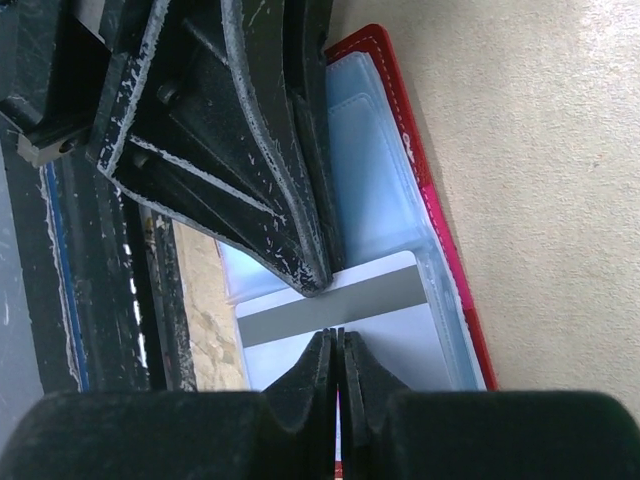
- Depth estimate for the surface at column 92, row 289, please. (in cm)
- 26.1 cm.
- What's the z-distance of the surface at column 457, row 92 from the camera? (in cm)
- 13.9 cm.
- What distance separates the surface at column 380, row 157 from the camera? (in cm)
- 14.9 cm.
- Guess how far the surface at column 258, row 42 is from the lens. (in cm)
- 10.0 cm.
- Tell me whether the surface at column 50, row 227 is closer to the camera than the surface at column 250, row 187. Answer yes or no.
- No.
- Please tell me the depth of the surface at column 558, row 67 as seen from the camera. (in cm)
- 12.2 cm.
